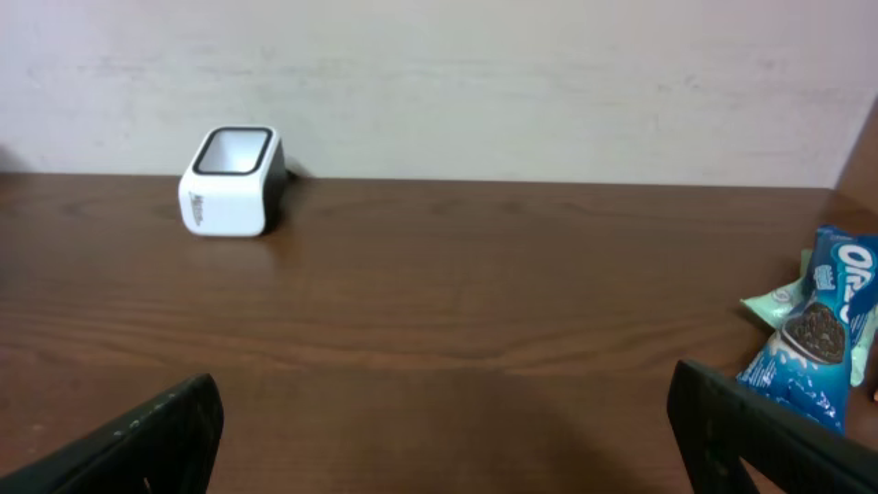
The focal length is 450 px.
<question>The distance from the gripper fingertips to the white barcode scanner at pixel (233, 183) is what? In cm, please. No need to be exact. Format: JSON</question>
<answer>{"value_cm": 42}</answer>
<question>Forward distance along the gripper's pointing direction, fingertips to the blue packet at pixel (797, 372)? In cm, please. No need to be exact. Format: JSON</question>
<answer>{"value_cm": 15}</answer>
<question>To center the gripper on the blue packet at pixel (797, 372), go left or right? Format: JSON</question>
<answer>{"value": "right"}</answer>
